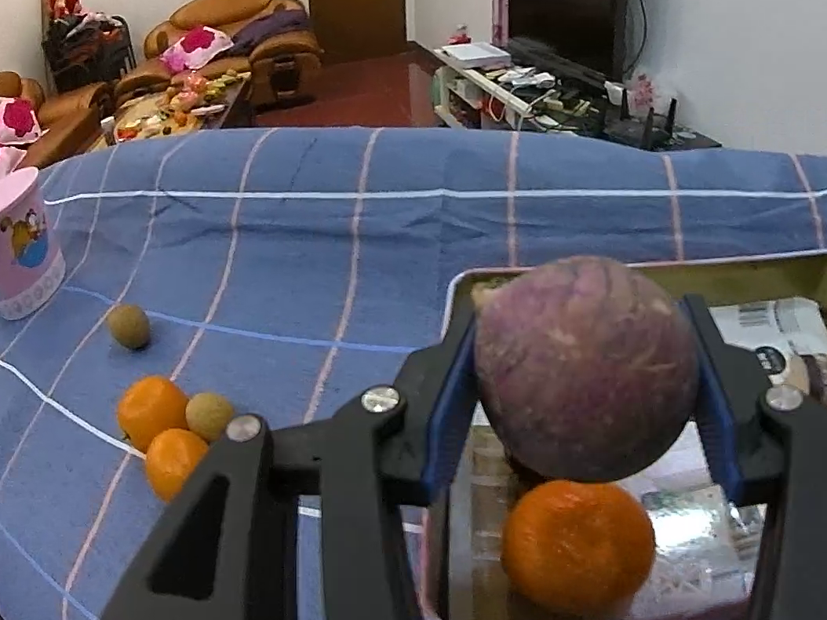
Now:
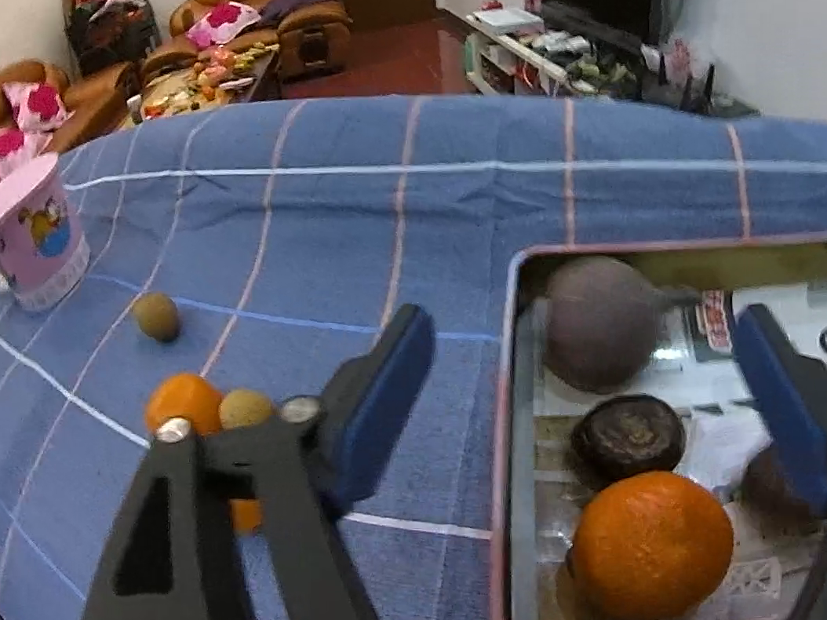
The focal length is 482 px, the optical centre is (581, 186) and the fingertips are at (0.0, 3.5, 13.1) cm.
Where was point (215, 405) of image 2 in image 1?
[182, 406]
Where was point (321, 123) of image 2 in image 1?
[285, 151]
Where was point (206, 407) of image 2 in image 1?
[175, 408]
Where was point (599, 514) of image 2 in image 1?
[523, 513]
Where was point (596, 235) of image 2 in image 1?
[537, 258]
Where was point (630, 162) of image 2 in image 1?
[568, 191]
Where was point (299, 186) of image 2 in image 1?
[263, 209]
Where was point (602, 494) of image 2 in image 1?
[527, 495]
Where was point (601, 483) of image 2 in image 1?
[528, 485]
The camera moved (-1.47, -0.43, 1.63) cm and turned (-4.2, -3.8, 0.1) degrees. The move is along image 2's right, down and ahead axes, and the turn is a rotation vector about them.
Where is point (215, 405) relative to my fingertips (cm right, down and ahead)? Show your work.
In image 1: (182, 406)
Lens distortion: too large to triangulate
Depth ~ 13.6 cm
Right of the camera ~ -14.7 cm
Down from the camera ~ 8.8 cm
From the fingertips = (right, down, depth) - fingertips = (-14.7, 8.8, 13.6) - (0.0, 3.5, 13.1) = (-14.7, 5.3, 0.5) cm
Would closing now pinch that exact spot? no
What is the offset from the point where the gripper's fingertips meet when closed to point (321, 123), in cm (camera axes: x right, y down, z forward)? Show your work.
In image 1: (285, 151)
Lens distortion: too large to triangulate
Depth ~ 26.4 cm
Right of the camera ~ -16.0 cm
Down from the camera ~ -3.8 cm
From the fingertips = (right, down, depth) - fingertips = (-16.0, -3.8, 26.4) - (0.0, 3.5, 13.1) = (-16.0, -7.3, 13.3) cm
Would closing now pinch that exact spot? no
